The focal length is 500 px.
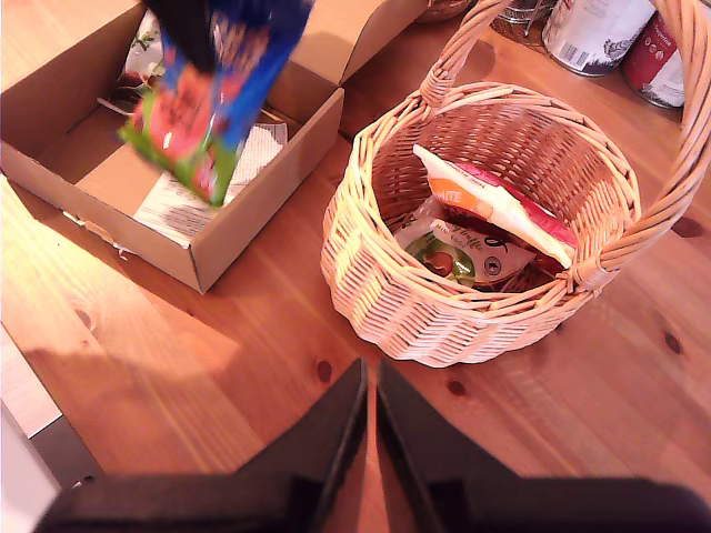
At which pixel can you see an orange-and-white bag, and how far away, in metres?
[493,204], 0.331 metres

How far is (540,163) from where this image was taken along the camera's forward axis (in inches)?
16.43

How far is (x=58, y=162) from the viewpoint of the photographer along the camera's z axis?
1.419 feet

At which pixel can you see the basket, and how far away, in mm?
(378, 278), 305 mm

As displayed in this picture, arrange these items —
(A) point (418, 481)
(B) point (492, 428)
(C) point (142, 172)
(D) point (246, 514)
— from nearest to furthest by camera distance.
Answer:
(D) point (246, 514) < (A) point (418, 481) < (B) point (492, 428) < (C) point (142, 172)

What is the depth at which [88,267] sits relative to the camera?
0.393 metres

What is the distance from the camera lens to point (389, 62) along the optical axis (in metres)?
0.556

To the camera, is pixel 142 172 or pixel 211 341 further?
pixel 142 172

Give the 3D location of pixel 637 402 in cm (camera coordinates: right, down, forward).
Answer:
(21.9, 10.7, 40.5)

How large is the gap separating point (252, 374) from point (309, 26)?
0.321m

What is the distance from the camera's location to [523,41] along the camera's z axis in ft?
1.984

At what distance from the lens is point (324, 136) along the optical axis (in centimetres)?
45.0

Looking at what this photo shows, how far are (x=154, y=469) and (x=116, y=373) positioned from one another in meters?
0.074

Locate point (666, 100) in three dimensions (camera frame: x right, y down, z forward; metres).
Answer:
(0.345, -0.193, 0.576)

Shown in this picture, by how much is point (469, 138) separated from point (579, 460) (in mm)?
262

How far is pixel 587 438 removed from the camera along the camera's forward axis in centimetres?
38.5

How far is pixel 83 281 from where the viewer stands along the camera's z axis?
387 mm

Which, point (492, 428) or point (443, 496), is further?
point (492, 428)

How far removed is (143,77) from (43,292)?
20.3 centimetres
